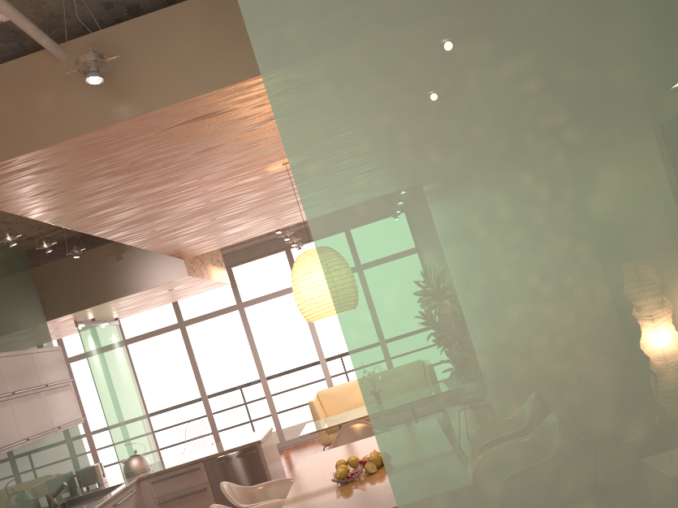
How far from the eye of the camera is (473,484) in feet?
6.08

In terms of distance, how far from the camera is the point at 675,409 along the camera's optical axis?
1.85m

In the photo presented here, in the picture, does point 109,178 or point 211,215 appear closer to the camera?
point 109,178

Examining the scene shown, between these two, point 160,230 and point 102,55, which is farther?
point 160,230

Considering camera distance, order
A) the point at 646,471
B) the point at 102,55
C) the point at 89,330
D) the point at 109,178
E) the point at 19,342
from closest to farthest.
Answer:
the point at 646,471 → the point at 102,55 → the point at 109,178 → the point at 19,342 → the point at 89,330

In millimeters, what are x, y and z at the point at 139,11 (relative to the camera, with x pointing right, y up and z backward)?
(-945, 1143, -3480)

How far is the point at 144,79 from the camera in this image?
3075mm

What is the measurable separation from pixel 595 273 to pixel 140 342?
1069 centimetres

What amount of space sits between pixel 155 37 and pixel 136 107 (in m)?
0.30

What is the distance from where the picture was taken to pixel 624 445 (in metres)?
1.85

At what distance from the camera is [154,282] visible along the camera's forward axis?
732 centimetres

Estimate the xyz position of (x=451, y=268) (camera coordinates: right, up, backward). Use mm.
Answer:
(299, -39, -1903)

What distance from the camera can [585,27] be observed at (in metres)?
1.94

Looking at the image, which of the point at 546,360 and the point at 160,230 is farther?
the point at 160,230

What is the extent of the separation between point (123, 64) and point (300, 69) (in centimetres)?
141

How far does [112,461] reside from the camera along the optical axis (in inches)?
456

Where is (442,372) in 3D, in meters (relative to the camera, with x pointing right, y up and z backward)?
(0.27, -0.32, -1.88)

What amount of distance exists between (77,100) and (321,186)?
1.63 metres

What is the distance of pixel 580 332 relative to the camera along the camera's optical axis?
1873 millimetres

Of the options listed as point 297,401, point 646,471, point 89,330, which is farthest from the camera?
point 297,401

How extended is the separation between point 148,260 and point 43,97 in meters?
4.37

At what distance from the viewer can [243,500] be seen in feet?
16.8

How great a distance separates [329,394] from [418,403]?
8578 millimetres
